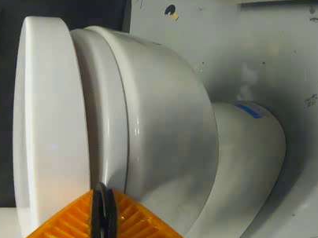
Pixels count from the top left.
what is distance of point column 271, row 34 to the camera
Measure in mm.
around 421 millimetres
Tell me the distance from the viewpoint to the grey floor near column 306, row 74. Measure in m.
around 0.380 metres
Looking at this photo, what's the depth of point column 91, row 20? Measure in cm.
around 93.8 centimetres
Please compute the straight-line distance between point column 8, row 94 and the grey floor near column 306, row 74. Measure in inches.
around 37.3 inches
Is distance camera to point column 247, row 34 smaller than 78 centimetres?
yes
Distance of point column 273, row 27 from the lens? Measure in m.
around 0.416 metres
